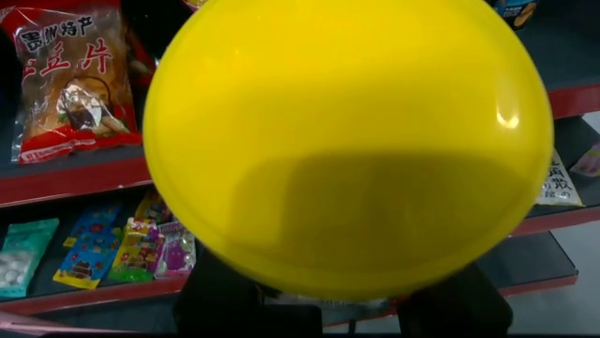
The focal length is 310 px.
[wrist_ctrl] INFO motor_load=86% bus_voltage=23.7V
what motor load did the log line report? The log reported a motor load of 86%.
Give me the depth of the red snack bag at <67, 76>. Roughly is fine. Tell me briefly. Somewhere near 408 mm.
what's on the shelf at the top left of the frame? a red and clear food package
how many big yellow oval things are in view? one
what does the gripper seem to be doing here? It seems to be holding a smooth yellow object in front of store shelves.
